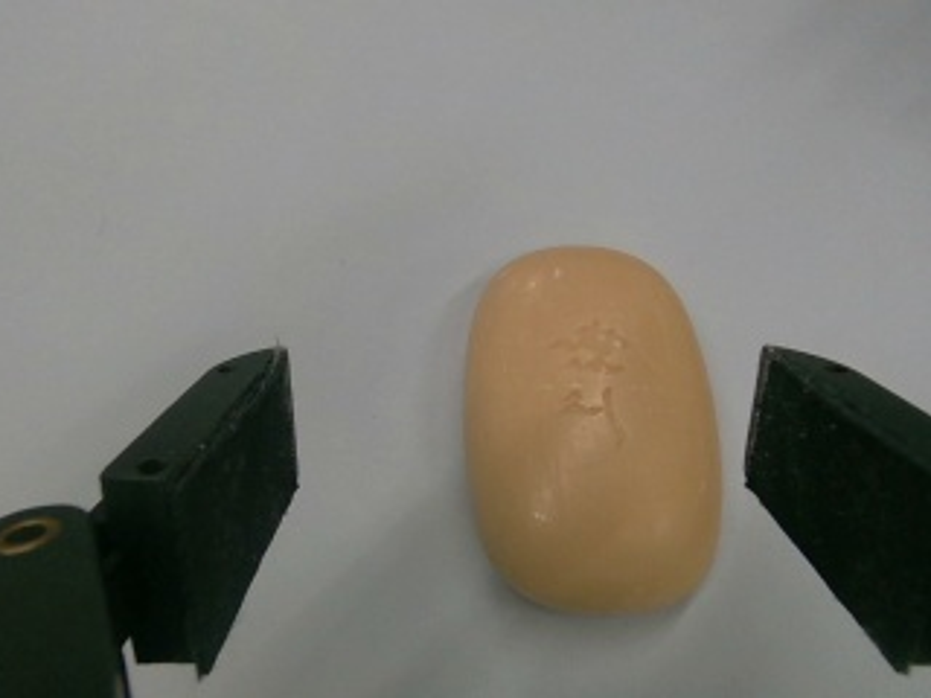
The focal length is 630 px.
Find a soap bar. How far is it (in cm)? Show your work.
Location: (589, 414)
Opposite edges: (572, 249), (608, 611)
Span in the image = √((608 − 572)² + (611 − 249)²) = 364 px
Real span ≈ 8.7 cm
Distance = focal length × real span / span in the image = 630 × 8.7 / 364 = 15.1 cm
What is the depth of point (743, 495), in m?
0.154
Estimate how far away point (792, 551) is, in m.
0.147
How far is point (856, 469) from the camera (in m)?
0.076
